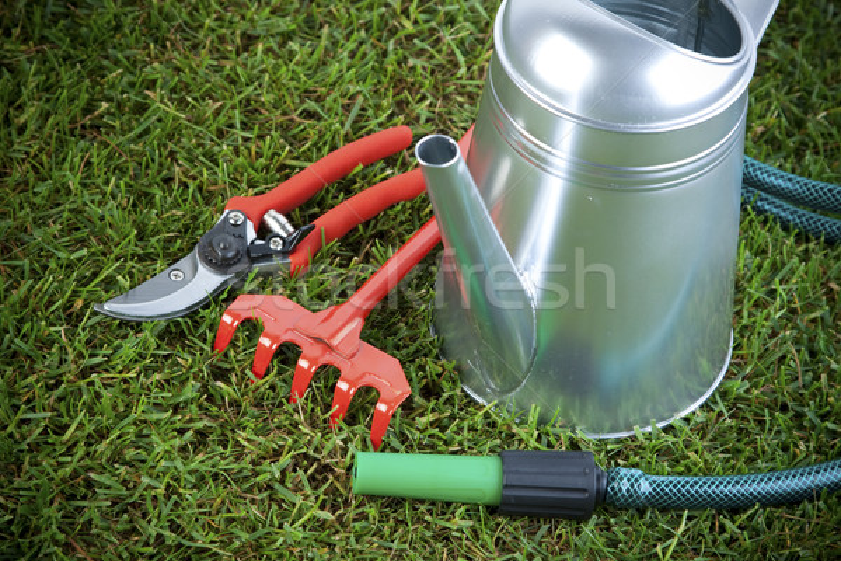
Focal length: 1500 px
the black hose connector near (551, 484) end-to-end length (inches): 2
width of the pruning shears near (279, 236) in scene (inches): 2
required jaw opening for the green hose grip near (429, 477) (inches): 1
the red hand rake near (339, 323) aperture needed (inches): 4
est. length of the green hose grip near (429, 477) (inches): 3
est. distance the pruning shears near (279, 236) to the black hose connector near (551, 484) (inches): 8
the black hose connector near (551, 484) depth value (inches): 30
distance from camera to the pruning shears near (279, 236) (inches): 33
